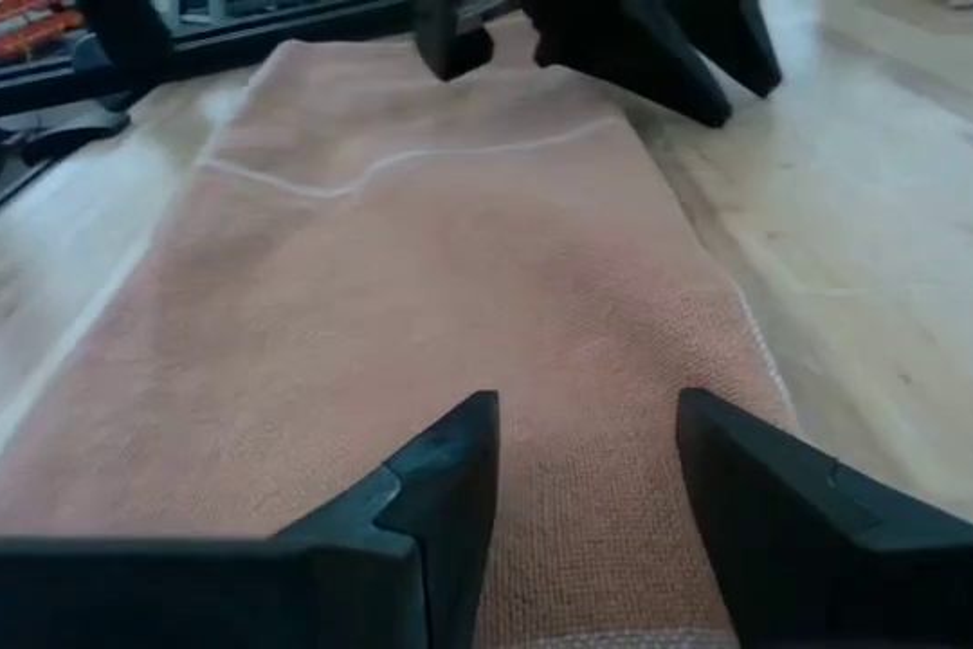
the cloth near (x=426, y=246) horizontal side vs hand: left
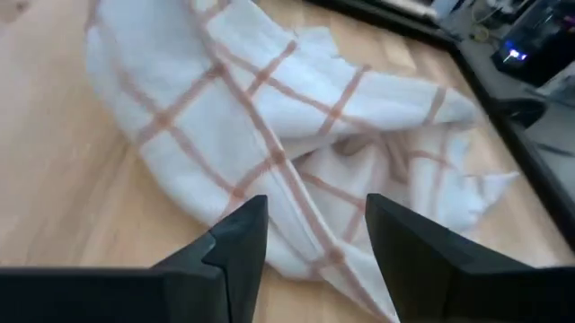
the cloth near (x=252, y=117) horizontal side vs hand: left
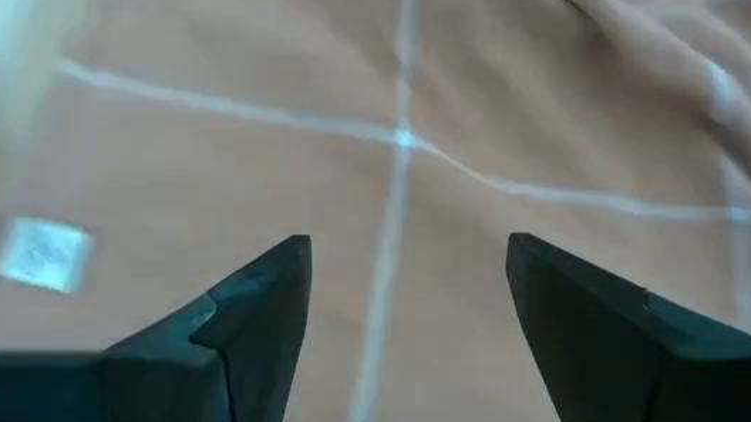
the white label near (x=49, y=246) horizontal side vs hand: left
